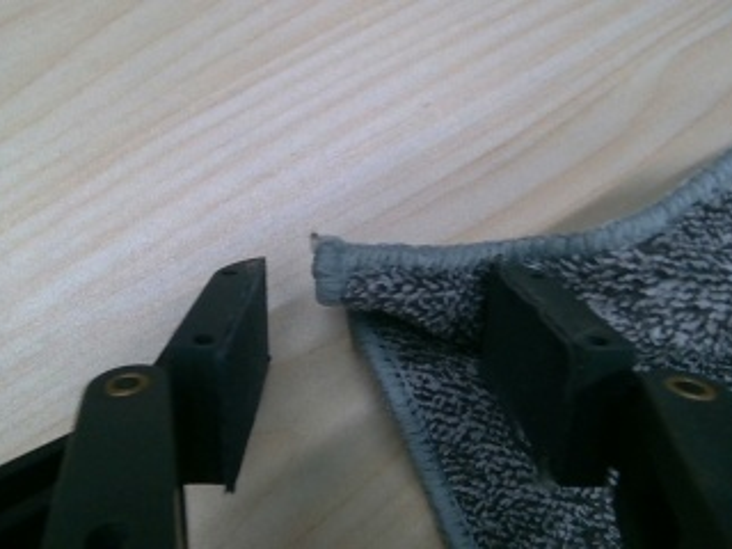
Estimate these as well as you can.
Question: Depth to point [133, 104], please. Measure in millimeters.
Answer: 127 millimeters

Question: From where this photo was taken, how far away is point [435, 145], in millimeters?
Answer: 132 millimeters

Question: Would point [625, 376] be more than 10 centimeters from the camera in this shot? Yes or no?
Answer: No

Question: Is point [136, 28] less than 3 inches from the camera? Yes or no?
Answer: No

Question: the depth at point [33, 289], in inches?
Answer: 4.3 inches

